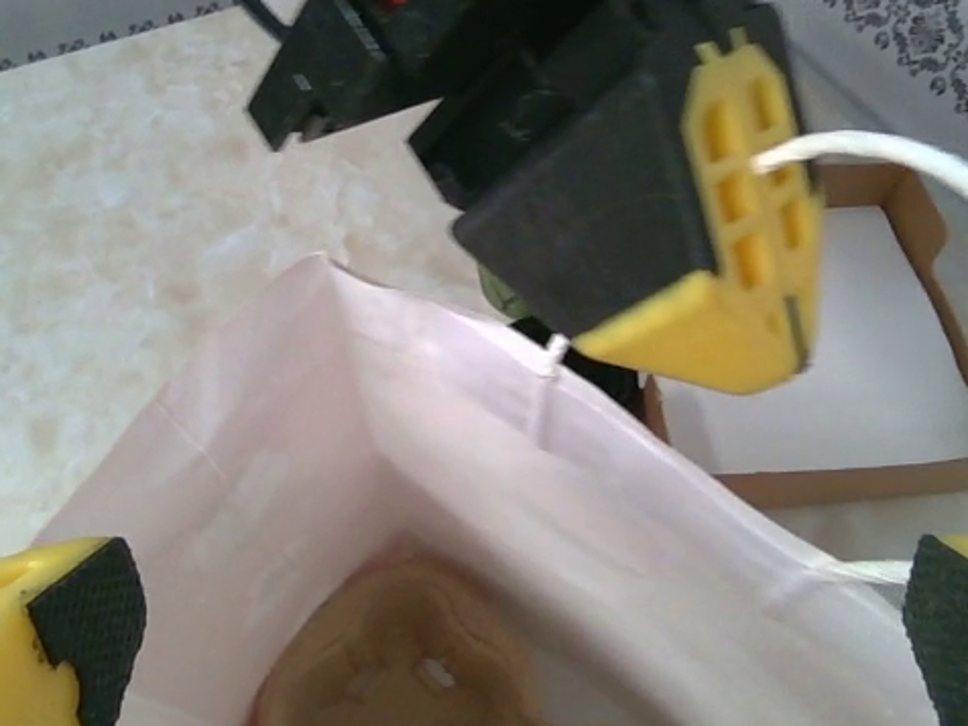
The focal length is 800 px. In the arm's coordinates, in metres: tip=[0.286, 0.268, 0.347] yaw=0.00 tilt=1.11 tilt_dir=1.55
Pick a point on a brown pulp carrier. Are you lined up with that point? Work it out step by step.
Brown pulp carrier: at (401, 674)
Where the gripper would land, going straight down: below the image
Offset right in the image: about -0.040 m
Offset up in the image: about 0.052 m
Image right, in the arm's axes = (cos(yaw), sin(yaw)) = (cos(0.00), sin(0.00)) = (1.000, 0.000)
Image up, in the arm's axes = (-sin(yaw), cos(yaw)) = (0.000, 1.000)
Move = offset right * image right + offset up * image up = -0.040 * (1.000, 0.000) + 0.052 * (0.000, 1.000) = (-0.040, 0.052) m
New position = tip + move = (0.286, 0.268) + (-0.040, 0.052) = (0.246, 0.320) m
Length of the move = sqrt((-0.040)^2 + 0.052^2) = 0.066 m
Lined up (within 0.02 m)? 0.066 >= 0.02, so no
